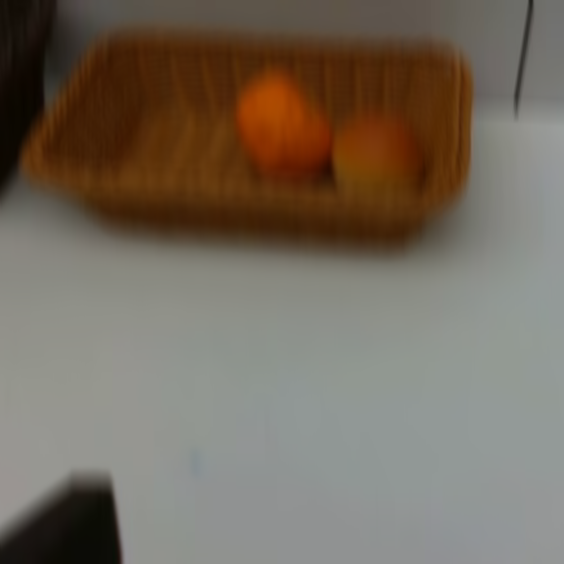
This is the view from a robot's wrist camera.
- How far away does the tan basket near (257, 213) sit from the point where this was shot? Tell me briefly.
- From the lens, the tan basket near (257, 213) is about 0.479 meters away.
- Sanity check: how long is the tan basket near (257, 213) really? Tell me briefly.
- From one end to the other, the tan basket near (257, 213) is roughly 0.275 meters.
